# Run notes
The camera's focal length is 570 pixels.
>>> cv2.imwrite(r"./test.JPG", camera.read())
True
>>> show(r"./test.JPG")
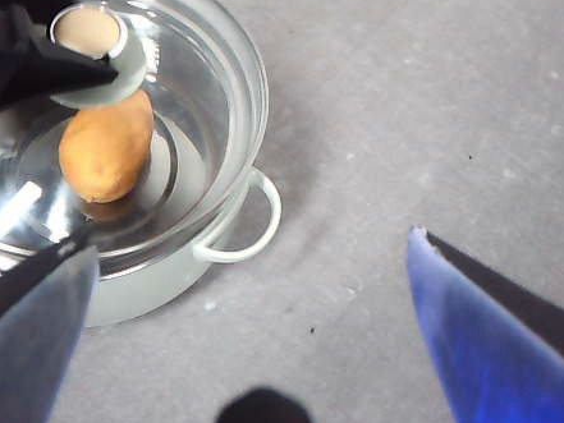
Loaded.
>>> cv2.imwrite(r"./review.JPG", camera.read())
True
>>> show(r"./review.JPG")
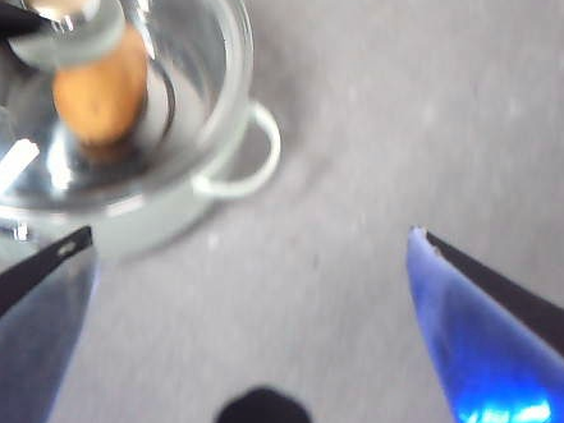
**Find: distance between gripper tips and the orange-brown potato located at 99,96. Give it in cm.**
29.6 centimeters

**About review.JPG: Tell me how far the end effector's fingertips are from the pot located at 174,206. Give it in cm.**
25.6 centimeters

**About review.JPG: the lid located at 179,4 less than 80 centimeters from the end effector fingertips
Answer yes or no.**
Yes

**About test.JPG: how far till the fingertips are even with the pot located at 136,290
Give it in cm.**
19.7 centimeters

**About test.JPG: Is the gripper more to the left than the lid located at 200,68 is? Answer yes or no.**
No

